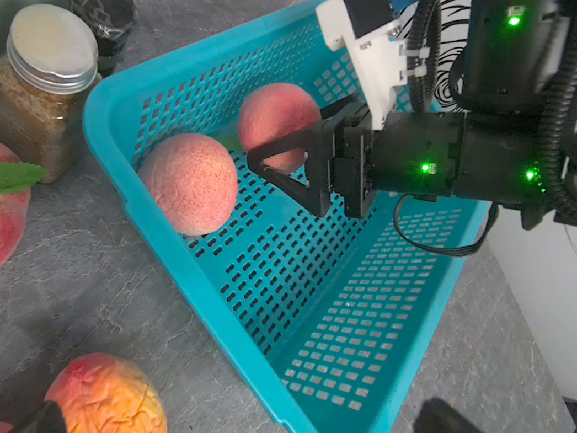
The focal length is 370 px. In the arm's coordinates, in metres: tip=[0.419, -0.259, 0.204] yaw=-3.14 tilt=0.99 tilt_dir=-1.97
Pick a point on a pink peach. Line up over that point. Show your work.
Pink peach: pixel (278, 112)
Spot straight below the gripper: (115, 397)
Gap right in the image: about 0.094 m
Gap up in the image: about 0.190 m
Image right, in the arm's axes = (cos(yaw), sin(yaw)) = (cos(-3.14), sin(-3.14)) = (-1.000, -0.002)
Image up, in the arm's axes = (-sin(yaw), cos(yaw)) = (0.002, -1.000)
Move = gap right * image right + gap up * image up = 0.094 * (-1.000, -0.002) + 0.190 * (0.002, -1.000) = (-0.094, -0.190) m
New position = tip + move = (0.419, -0.259) + (-0.094, -0.190) = (0.325, -0.449) m
Length of the move = sqrt((-0.094)^2 + (-0.190)^2) = 0.212 m
Lined up before moving (within 0.02 m)? 0.212 >= 0.02, so no
